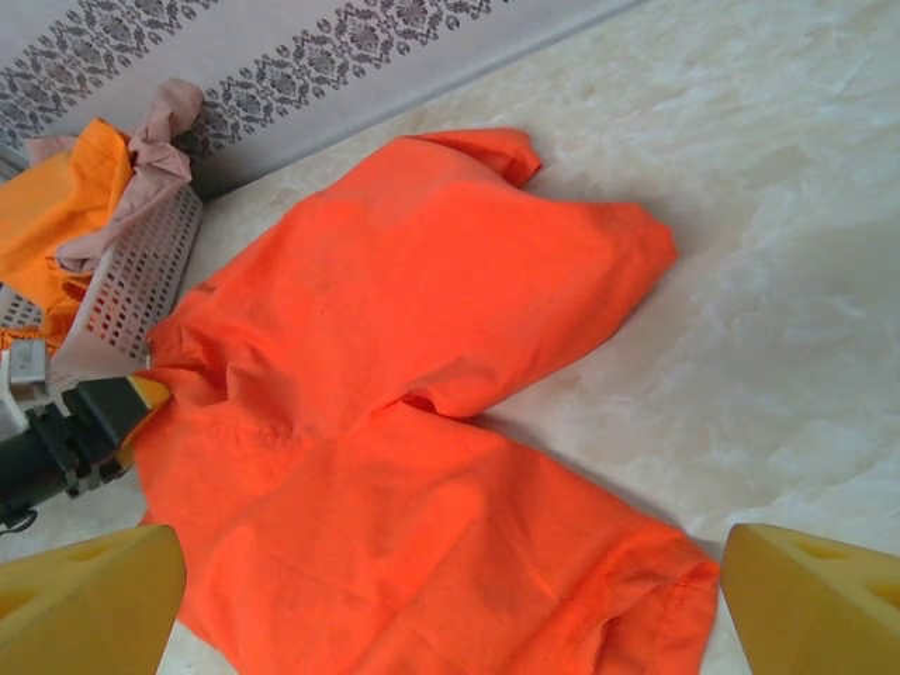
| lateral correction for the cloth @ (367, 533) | left |
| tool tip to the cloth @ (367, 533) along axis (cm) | 18.0 |
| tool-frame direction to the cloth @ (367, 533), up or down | down |
